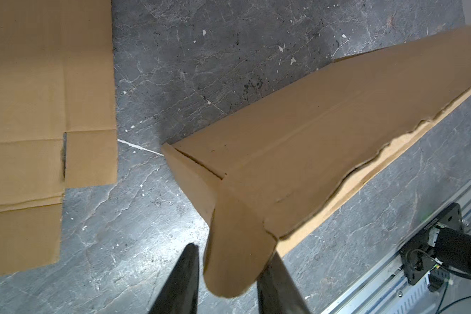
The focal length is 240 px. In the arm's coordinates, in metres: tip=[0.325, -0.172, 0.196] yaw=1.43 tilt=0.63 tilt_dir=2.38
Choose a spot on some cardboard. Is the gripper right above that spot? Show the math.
Cardboard: pixel (1, 54)
Going straight down, the gripper lands at: (226, 258)
Error right in the image ≈ -0.137 m
Error up in the image ≈ 0.111 m
Image right, in the arm's axes = (cos(yaw), sin(yaw)) = (cos(1.43), sin(1.43)) = (0.140, 0.990)
Image up, in the arm's axes = (-sin(yaw), cos(yaw)) = (-0.990, 0.140)
Move = error right * image right + error up * image up = -0.137 * (0.140, 0.990) + 0.111 * (-0.990, 0.140) = (-0.129, -0.120) m
Goal = tip + move = (0.325, -0.172) + (-0.129, -0.120) = (0.196, -0.292) m
Length of the move = sqrt((-0.129)^2 + (-0.120)^2) = 0.176 m
Lined up (within 0.02 m)? 0.176 >= 0.02, so no
